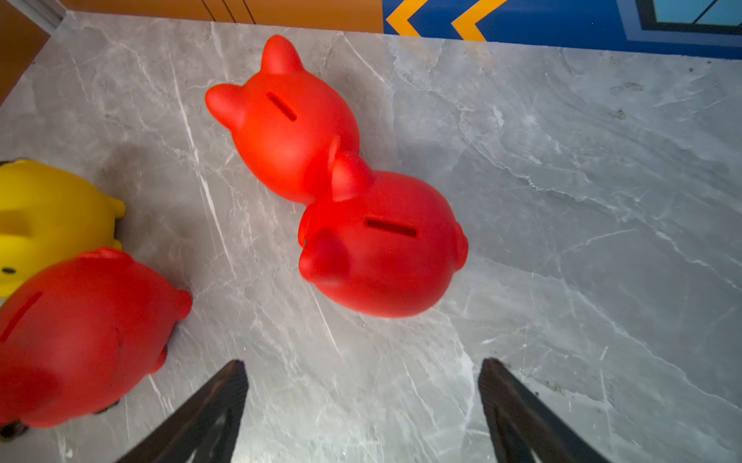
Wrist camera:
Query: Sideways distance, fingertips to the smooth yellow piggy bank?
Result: left: 27.8cm
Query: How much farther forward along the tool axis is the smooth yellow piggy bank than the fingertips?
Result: 14.9cm
